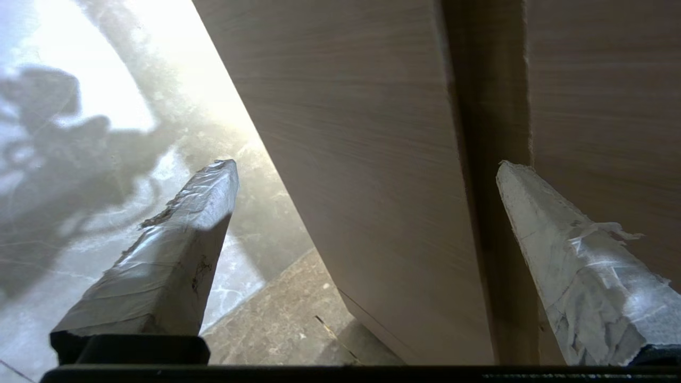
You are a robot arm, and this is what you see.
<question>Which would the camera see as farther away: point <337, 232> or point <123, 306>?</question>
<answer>Point <337, 232></answer>
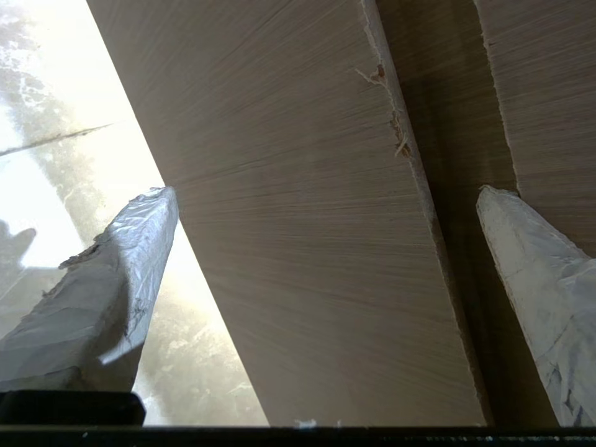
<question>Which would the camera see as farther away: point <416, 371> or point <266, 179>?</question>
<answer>Point <266, 179></answer>
